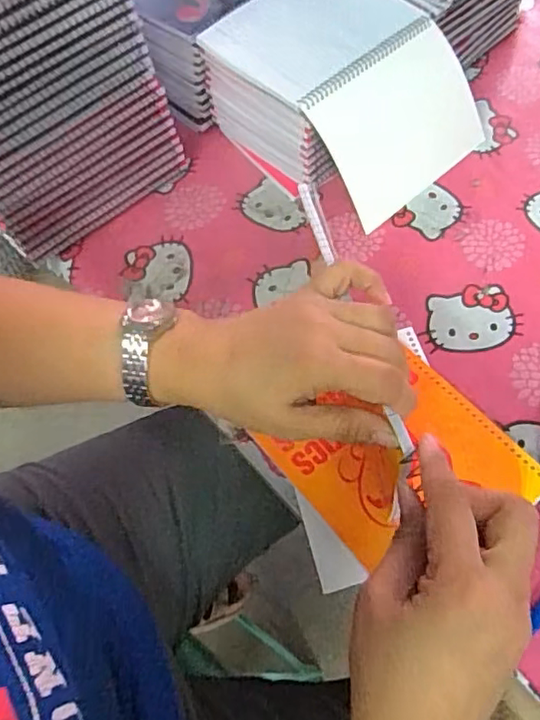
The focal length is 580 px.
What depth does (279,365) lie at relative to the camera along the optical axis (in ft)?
0.985

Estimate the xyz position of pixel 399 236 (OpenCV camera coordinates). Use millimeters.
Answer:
(139, -132, 589)

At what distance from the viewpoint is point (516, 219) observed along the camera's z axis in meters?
0.579

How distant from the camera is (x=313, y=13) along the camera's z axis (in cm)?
59.0

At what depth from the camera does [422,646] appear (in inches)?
9.37

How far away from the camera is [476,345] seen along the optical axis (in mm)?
521

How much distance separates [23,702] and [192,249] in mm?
456

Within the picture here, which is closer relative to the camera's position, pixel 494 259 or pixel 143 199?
pixel 494 259

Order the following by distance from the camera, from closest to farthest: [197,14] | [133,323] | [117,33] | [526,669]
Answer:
1. [133,323]
2. [526,669]
3. [117,33]
4. [197,14]

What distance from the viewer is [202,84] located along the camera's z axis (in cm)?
64.5

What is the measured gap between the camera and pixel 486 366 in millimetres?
510

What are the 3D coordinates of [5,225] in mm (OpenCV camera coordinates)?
(-244, -131, 569)

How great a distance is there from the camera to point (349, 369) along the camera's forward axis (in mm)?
293

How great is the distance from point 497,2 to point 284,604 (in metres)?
1.006

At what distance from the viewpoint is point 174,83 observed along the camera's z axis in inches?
26.88

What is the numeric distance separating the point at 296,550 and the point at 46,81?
91.3 cm

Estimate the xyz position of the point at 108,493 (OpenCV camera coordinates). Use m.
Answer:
(-0.129, 0.108, 0.505)

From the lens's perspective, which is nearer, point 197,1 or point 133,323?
point 133,323

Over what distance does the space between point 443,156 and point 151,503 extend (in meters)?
0.461

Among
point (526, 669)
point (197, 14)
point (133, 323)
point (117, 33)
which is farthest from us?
point (197, 14)

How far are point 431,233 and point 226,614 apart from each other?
67.5 centimetres

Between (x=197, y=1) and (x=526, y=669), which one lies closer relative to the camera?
(x=526, y=669)

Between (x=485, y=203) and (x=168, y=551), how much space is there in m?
0.458
